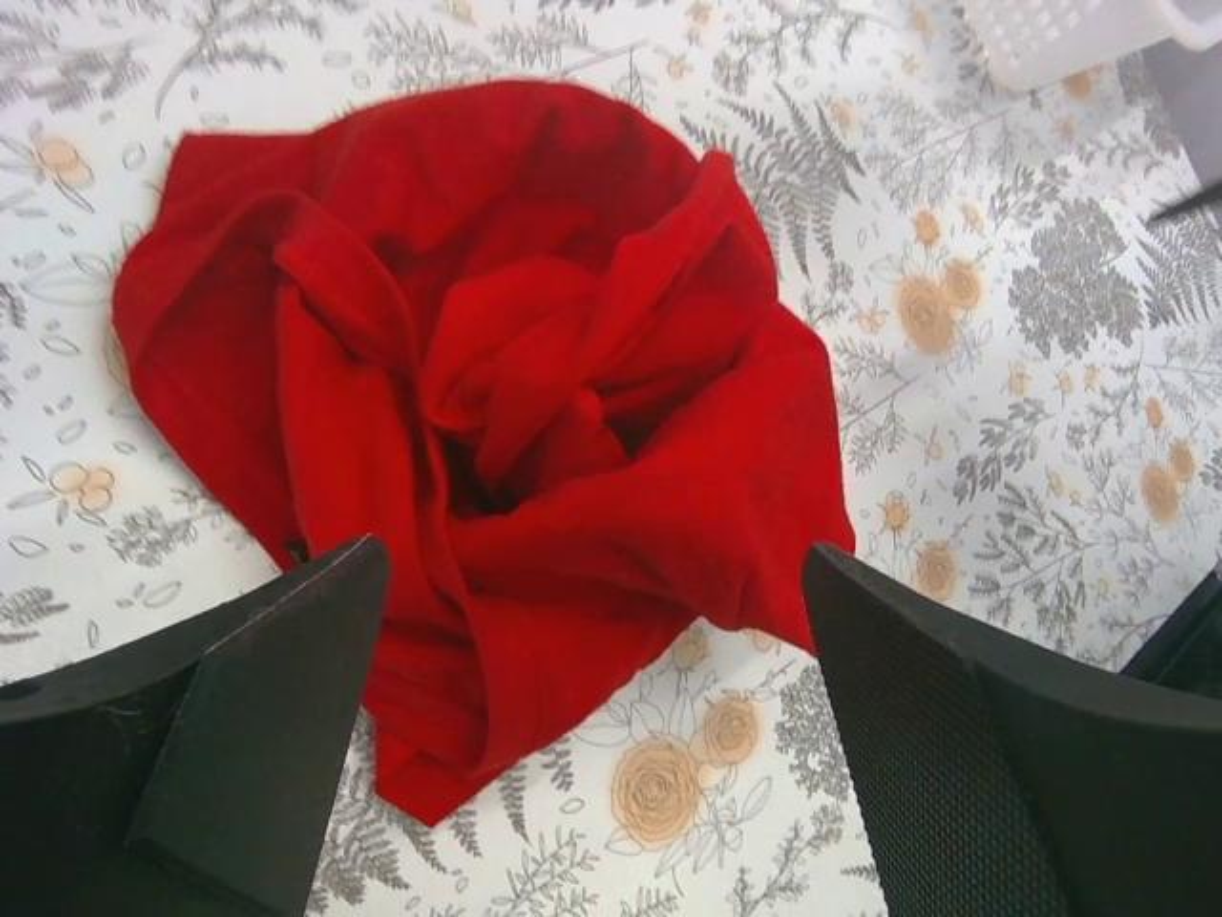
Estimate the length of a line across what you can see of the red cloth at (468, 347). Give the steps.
Actual span ≈ 20.1 cm
Edges: (361, 113), (622, 683)
Span in the image = sqrt((622 - 361)^2 + (683 - 113)^2) = 627 px
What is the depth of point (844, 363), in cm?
37.9
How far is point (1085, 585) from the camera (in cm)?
43.1
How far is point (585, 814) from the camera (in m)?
0.277
